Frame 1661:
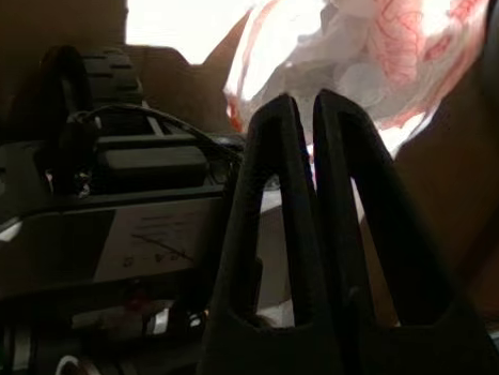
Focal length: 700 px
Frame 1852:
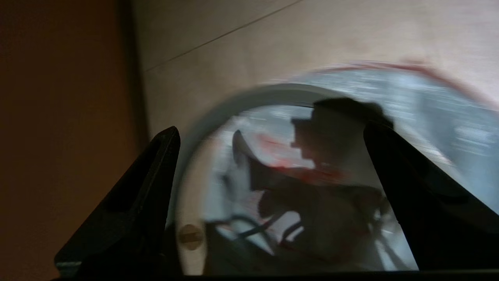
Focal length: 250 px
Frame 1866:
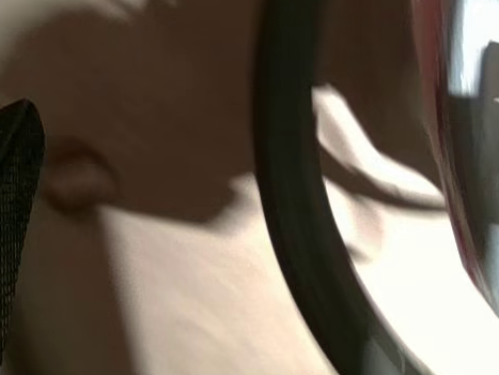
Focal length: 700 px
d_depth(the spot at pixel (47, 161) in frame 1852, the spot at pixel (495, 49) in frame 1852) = 7.8 cm
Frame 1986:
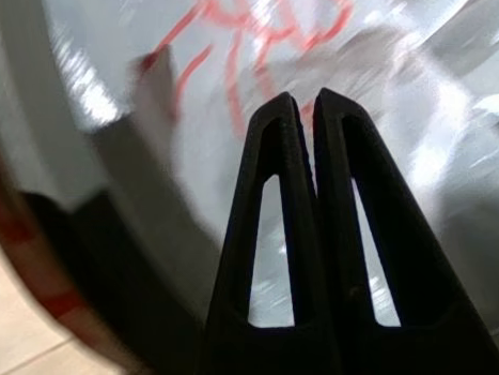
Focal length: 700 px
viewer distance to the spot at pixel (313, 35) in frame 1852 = 51.5 cm
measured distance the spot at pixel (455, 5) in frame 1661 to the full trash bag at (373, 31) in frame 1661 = 11.2 cm
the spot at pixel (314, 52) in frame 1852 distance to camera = 51.4 cm
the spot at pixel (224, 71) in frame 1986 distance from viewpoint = 18.6 cm
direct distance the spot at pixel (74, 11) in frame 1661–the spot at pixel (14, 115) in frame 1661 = 13.1 cm
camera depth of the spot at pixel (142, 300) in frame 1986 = 12.0 cm
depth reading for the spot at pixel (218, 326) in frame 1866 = 52.1 cm
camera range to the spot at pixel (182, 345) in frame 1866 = 53.0 cm
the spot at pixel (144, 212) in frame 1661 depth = 54.4 cm
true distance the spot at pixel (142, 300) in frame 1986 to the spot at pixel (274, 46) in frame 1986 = 10.3 cm
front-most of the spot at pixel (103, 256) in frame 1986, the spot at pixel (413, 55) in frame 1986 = the spot at pixel (103, 256) in frame 1986
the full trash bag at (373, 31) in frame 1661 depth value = 79.9 cm
